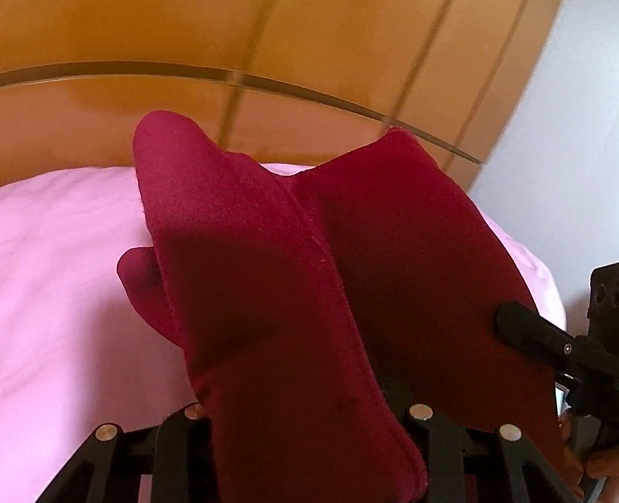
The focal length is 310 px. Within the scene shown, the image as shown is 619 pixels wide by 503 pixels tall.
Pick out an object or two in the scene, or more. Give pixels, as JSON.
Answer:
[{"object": "pink bed cover", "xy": [22, 305]}, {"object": "red garment", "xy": [286, 325]}]

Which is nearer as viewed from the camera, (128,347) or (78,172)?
(128,347)

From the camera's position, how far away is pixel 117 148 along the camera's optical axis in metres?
0.361

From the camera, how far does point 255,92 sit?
434 mm

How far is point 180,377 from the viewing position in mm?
179

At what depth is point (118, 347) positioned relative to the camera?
0.569 feet

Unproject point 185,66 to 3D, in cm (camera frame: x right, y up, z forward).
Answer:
(-16.7, 26.0, 34.3)

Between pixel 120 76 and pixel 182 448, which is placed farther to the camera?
pixel 120 76

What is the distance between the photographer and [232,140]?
0.473 m

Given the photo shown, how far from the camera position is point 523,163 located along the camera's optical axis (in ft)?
3.248

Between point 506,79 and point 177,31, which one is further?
point 506,79

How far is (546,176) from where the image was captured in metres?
0.913

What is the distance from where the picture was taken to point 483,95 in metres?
0.768

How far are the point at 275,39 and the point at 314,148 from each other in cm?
24.2

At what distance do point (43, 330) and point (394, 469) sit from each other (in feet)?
0.764

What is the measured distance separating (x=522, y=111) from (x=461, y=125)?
459mm

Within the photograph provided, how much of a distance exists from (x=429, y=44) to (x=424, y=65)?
0.058 metres

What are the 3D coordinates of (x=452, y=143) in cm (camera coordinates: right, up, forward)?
(45.4, 35.3, 85.7)
